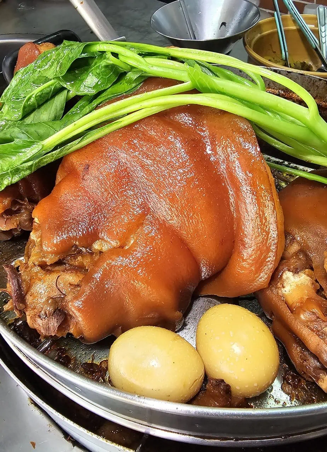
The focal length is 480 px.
[INFO] width of the pale yellow egg seen at (156, 364) in scene: 4.2 cm
[INFO] max dimension of the pale yellow egg seen at (156, 364): 5.9 cm
[INFO] gripper opening for the thick green stem seen at (169, 103): 1.4 cm
[INFO] distance camera to the pale yellow egg seen at (156, 364): 28.9 cm
[INFO] the thick green stem seen at (169, 103) camera depth: 32.2 cm
